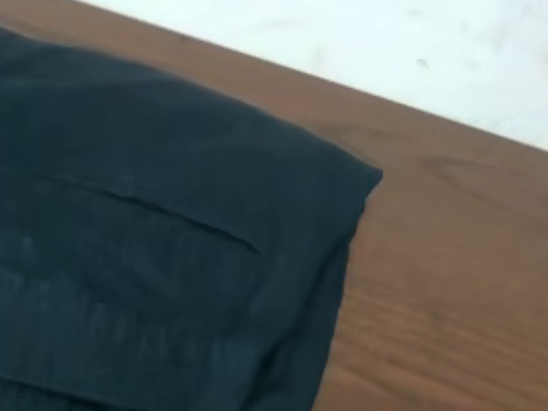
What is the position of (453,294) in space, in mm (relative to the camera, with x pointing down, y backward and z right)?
(52, -382, 106)

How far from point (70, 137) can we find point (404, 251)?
0.666 feet

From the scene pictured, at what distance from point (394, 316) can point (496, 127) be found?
0.292m

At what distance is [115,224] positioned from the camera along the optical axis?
0.981ft

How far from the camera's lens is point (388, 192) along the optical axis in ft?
1.501

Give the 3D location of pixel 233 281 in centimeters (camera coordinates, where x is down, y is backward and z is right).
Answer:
(3.4, -29.8, -1.7)

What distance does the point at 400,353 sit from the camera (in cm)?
33.3

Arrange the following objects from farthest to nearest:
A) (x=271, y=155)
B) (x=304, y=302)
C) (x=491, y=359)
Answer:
(x=271, y=155) → (x=491, y=359) → (x=304, y=302)

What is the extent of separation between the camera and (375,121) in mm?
545

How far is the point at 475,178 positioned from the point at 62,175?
0.319 m

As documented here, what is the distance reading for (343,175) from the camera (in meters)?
0.384

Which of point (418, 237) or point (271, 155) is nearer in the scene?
point (271, 155)

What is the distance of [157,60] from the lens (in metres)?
0.542

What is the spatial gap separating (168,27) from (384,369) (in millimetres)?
392

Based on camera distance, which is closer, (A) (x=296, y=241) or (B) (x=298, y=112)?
(A) (x=296, y=241)

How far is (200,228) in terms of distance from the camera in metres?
0.312

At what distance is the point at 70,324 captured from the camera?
0.855ft

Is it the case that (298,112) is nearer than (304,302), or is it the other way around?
(304,302)

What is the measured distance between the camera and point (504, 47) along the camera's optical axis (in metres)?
0.542

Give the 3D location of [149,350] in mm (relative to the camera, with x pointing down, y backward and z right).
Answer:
(56, -261, -47)

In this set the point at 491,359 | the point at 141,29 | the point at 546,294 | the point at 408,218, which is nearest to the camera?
the point at 491,359

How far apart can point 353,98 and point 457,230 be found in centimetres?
18.1
